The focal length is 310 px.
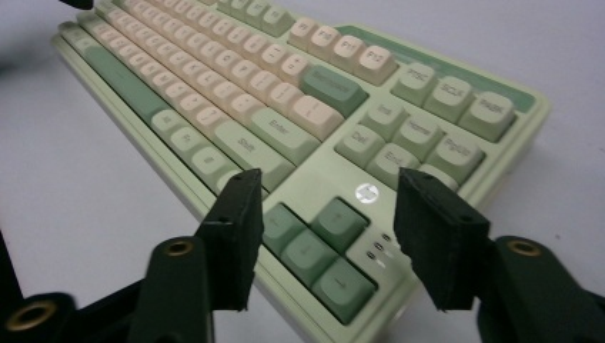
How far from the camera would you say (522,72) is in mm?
198

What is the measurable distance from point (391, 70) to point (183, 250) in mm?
148

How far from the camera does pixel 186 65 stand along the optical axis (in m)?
0.21

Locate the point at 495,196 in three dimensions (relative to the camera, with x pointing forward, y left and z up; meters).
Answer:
(0.155, -0.098, -0.013)

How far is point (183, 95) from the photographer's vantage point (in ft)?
0.63

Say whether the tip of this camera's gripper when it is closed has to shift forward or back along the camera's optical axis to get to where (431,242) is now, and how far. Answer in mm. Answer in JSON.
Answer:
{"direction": "back", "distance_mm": 36}

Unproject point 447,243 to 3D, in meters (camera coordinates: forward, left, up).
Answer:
(0.069, -0.033, -0.016)

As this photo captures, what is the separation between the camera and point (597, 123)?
16.9cm

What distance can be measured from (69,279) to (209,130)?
0.359 feet

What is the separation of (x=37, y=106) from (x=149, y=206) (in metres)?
0.17

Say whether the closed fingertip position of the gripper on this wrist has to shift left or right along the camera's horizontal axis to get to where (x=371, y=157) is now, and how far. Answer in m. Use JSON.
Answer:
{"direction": "right", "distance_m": 0.024}

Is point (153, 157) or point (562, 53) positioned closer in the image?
point (153, 157)

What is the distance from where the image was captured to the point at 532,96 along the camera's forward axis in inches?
5.83

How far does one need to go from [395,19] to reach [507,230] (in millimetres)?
185

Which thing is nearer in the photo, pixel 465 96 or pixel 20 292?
pixel 465 96

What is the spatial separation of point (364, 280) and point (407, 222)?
4.0 centimetres

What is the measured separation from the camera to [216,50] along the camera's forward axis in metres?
0.21

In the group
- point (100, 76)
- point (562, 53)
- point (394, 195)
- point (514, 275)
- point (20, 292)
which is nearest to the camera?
point (514, 275)

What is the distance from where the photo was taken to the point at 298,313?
118 mm

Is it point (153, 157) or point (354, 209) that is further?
point (153, 157)

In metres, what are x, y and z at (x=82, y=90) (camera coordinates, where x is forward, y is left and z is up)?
(0.266, 0.190, 0.069)

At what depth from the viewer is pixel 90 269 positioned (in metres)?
0.17

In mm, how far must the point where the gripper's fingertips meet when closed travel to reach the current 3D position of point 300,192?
35

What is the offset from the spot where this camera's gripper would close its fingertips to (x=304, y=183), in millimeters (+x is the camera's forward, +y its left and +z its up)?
(35, 8, 1)

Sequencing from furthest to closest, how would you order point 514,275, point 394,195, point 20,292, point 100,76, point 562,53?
1. point 100,76
2. point 562,53
3. point 20,292
4. point 394,195
5. point 514,275

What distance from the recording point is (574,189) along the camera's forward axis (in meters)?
0.15

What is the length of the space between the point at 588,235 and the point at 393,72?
12.0 centimetres
